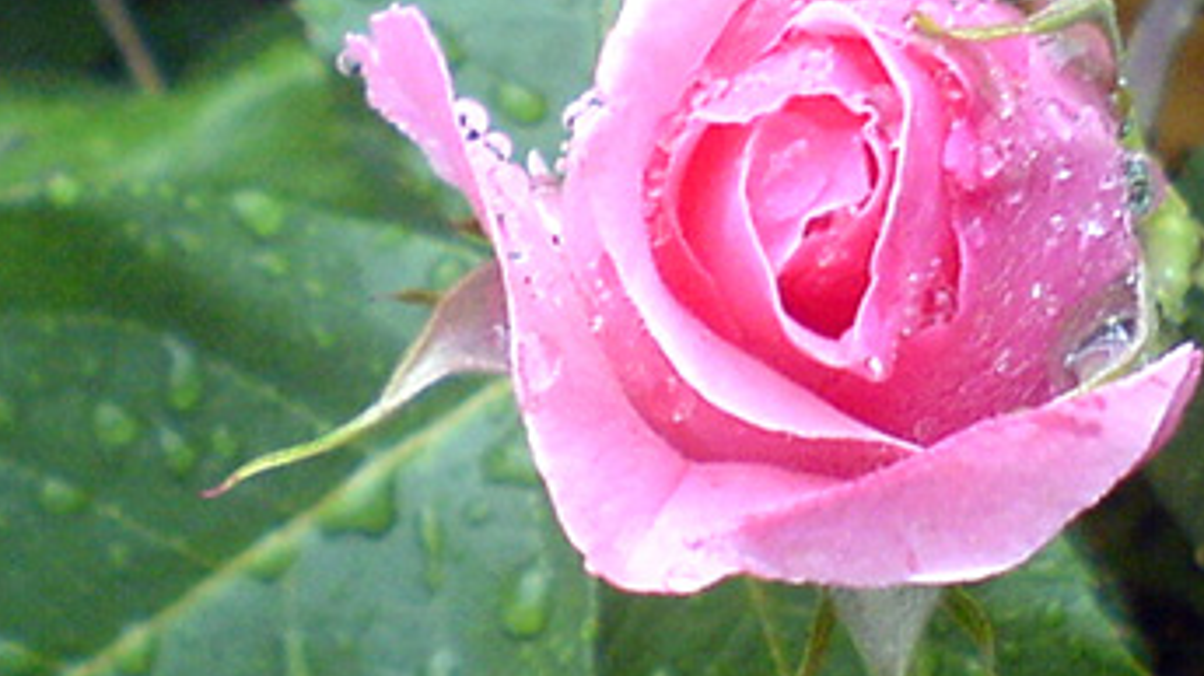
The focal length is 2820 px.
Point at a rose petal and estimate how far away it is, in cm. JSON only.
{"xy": [946, 492], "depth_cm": 14.3}
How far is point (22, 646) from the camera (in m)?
0.199
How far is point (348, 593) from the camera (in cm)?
20.0
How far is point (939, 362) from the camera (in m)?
0.155
